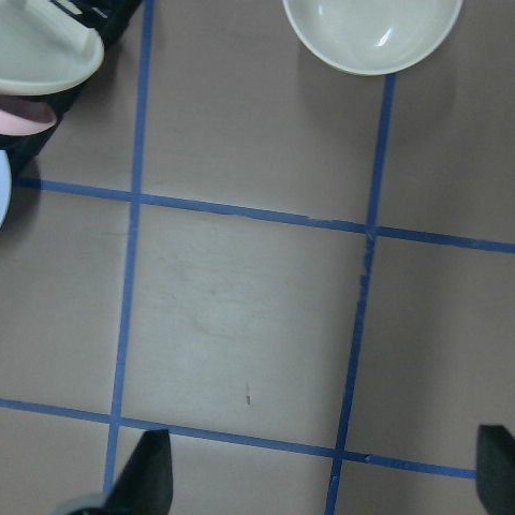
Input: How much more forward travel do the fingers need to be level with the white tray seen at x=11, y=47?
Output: Only counting the approach direction, the white tray seen at x=11, y=47 is forward of the fingertip plane by 28 centimetres.
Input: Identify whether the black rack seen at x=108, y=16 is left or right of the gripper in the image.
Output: With the gripper as reference, the black rack seen at x=108, y=16 sits to the left.
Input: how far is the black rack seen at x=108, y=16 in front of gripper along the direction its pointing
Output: The forward distance from the fingertips along the gripper's axis to the black rack seen at x=108, y=16 is 33 centimetres.
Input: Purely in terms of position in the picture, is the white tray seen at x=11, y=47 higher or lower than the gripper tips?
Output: In the picture, the white tray seen at x=11, y=47 appears higher than the gripper tips.
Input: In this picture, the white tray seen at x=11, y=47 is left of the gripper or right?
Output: Relative to the gripper, the white tray seen at x=11, y=47 is on the left.
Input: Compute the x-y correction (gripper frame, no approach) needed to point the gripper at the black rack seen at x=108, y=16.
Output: The sideways and vertical offset from the gripper's axis to the black rack seen at x=108, y=16 is 18 centimetres left and 25 centimetres up.
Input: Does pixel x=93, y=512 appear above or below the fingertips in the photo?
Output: Pixel x=93, y=512 appears below the fingertips in the photo.
